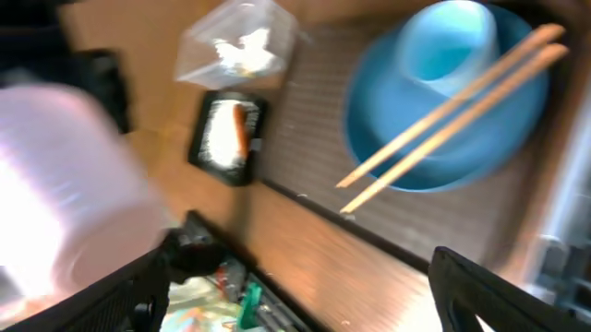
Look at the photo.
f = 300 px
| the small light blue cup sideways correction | right 16.1 centimeters |
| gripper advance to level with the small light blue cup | 26.4 centimeters |
